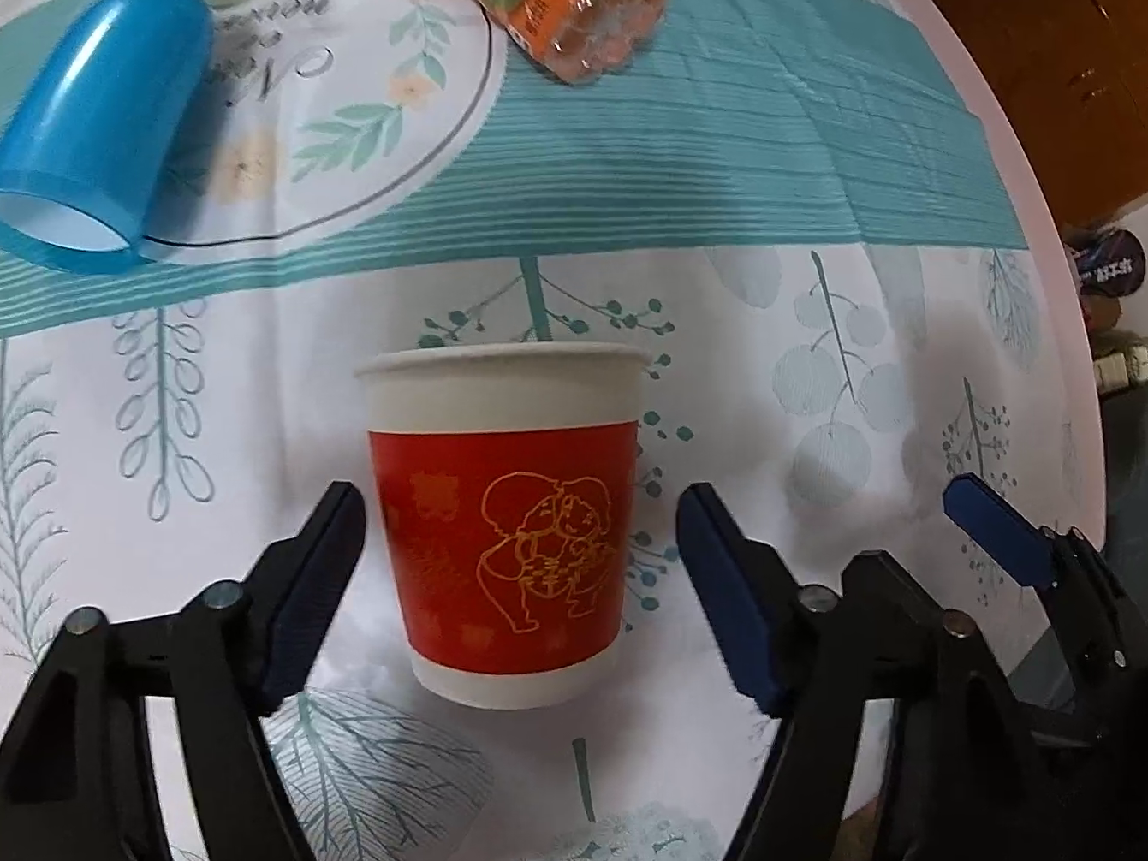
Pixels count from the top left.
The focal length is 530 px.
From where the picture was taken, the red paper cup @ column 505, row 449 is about 0.093 m away.
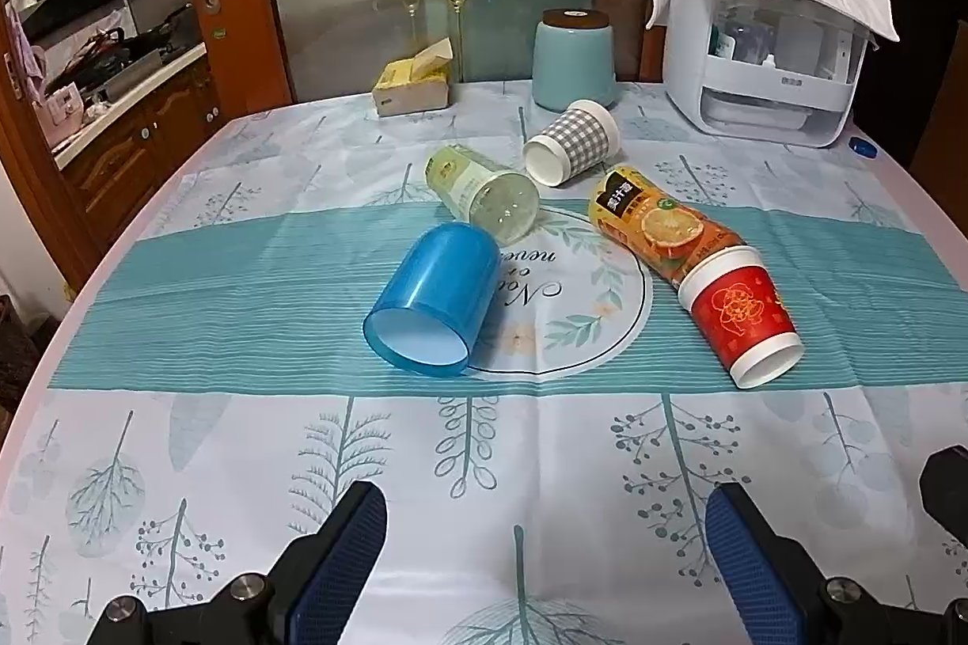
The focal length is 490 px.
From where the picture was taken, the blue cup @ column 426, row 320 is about 0.282 m away.
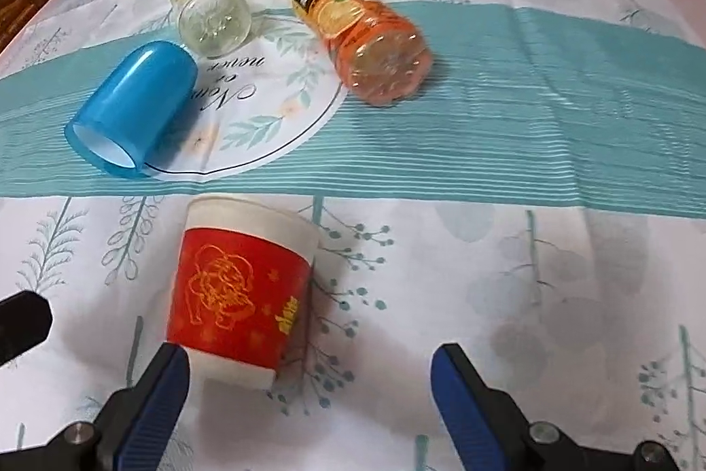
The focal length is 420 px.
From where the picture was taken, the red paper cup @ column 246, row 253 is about 0.170 m away.
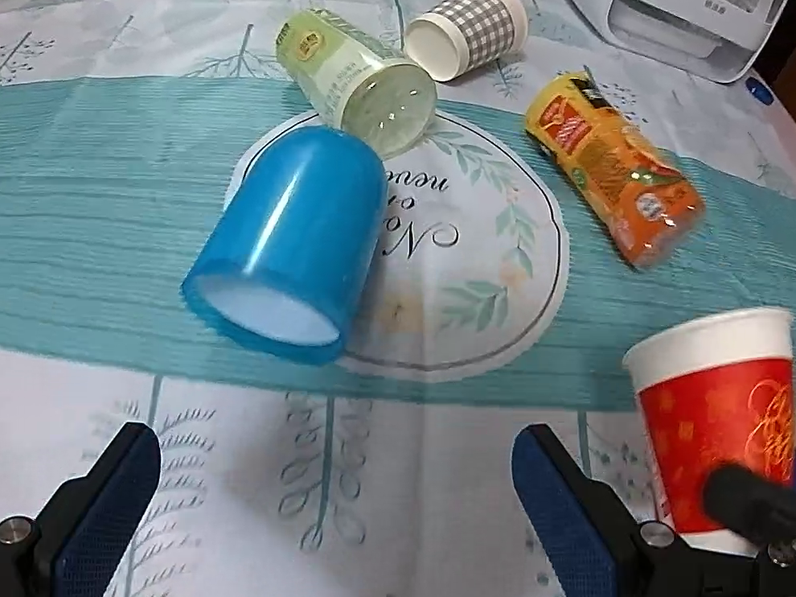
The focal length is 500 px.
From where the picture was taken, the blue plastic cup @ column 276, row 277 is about 0.182 m away.
